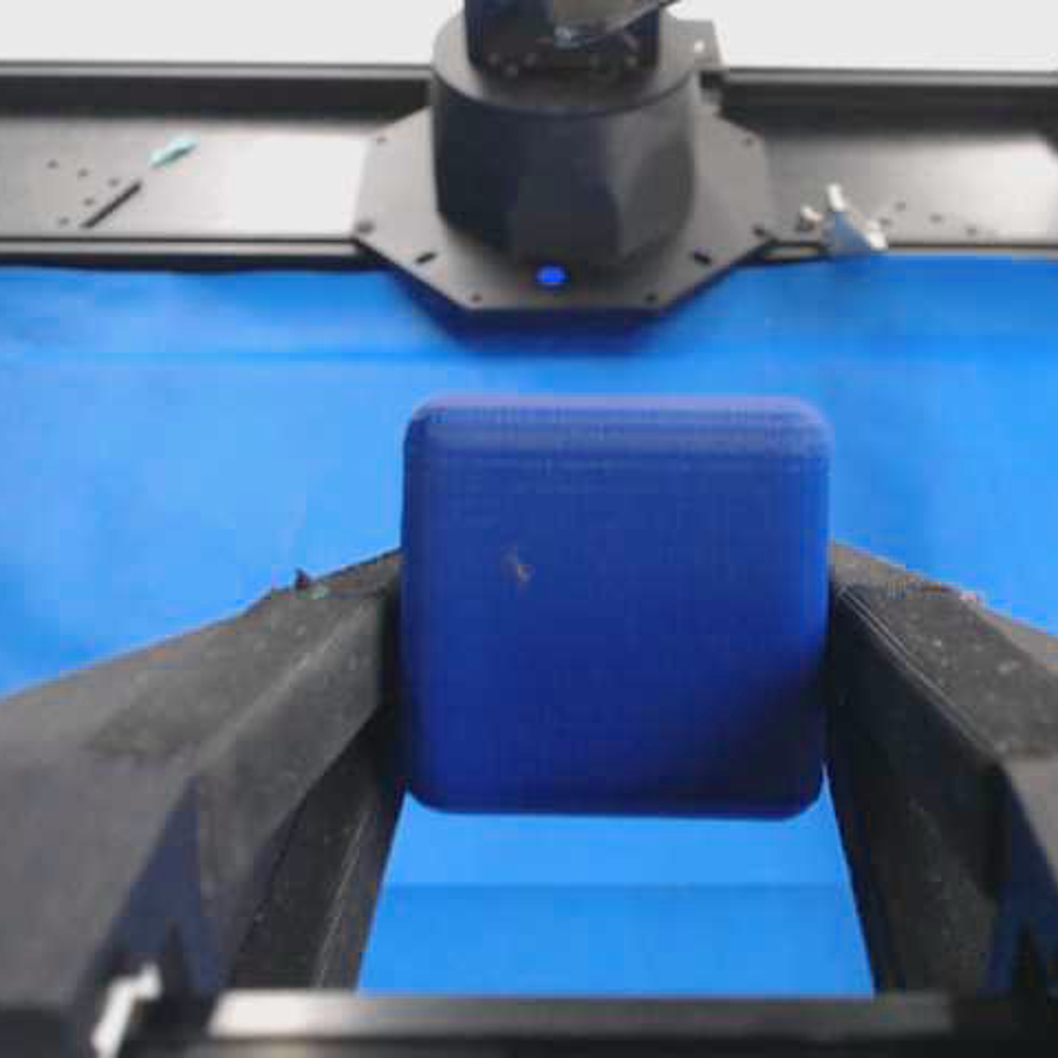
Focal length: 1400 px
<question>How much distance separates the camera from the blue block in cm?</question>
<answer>13.8 cm.</answer>
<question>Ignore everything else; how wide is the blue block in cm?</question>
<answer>4.2 cm.</answer>
